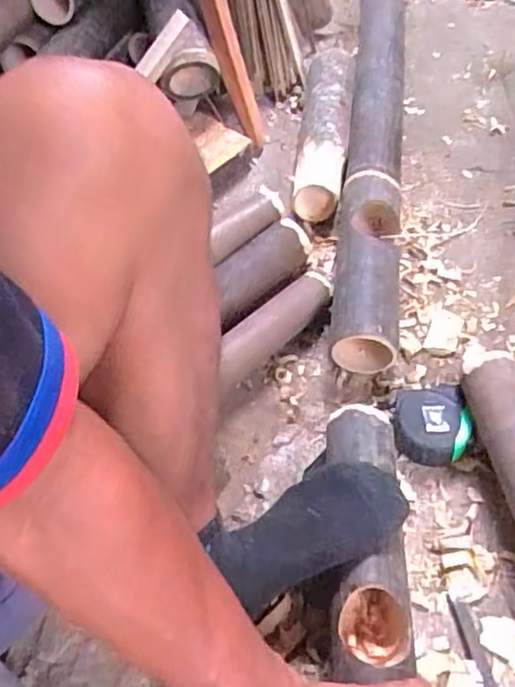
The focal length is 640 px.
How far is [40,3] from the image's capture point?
0.862m

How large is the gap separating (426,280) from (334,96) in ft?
1.048

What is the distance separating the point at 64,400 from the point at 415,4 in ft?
3.812

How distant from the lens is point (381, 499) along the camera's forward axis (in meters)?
0.548

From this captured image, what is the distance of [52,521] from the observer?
305mm

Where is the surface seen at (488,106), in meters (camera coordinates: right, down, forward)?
(0.361, -0.371, 0.996)

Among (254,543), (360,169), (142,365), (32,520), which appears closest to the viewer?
(32,520)

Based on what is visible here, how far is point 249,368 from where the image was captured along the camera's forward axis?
2.437 feet

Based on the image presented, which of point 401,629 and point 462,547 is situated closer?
point 401,629

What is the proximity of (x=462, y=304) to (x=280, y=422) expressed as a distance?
0.272 m

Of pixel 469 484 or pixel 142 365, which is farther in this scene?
pixel 469 484

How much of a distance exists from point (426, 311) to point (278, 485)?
28.3 cm

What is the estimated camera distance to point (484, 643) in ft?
1.875

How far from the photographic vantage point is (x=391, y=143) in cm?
85.3

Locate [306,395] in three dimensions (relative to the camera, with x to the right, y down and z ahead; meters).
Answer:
(0.056, 0.059, 0.726)

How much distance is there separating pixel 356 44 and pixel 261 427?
0.686 meters

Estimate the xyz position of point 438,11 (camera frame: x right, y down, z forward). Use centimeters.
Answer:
(33.3, -61.0, 116.4)

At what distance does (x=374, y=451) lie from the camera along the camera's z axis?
601 mm

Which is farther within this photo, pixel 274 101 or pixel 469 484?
pixel 274 101

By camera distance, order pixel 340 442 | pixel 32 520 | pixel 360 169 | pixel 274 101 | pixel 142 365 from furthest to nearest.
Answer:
pixel 274 101 → pixel 360 169 → pixel 340 442 → pixel 142 365 → pixel 32 520

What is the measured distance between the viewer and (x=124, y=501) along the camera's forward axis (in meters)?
0.316

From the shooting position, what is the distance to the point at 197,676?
0.362 metres

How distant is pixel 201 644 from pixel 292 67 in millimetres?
914
